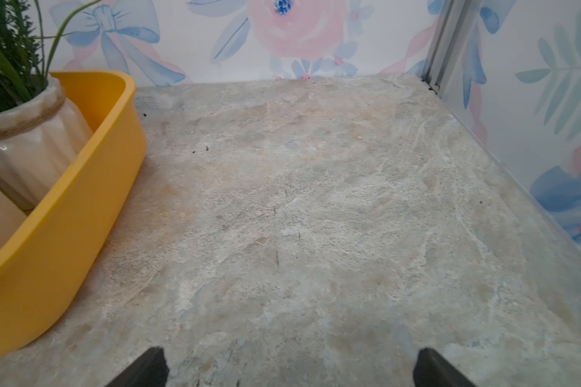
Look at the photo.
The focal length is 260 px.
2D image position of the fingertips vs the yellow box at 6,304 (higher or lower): lower
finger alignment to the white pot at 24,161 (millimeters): 223 left, 27 up
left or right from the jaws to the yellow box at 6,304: left
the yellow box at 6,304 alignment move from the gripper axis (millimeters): 161 left, 20 down
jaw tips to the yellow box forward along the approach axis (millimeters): 46
